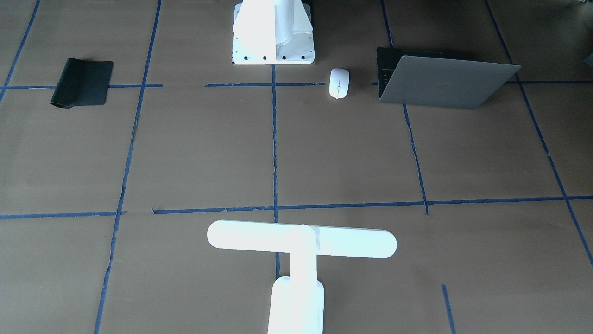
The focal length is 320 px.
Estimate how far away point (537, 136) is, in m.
0.963
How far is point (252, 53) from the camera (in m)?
1.026
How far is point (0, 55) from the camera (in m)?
0.996
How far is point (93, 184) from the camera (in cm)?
84.2
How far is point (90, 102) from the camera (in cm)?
94.7
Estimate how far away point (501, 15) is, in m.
1.181
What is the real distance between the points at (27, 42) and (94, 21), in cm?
21.1
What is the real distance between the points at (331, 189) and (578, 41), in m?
1.068
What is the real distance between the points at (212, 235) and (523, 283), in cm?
76.9
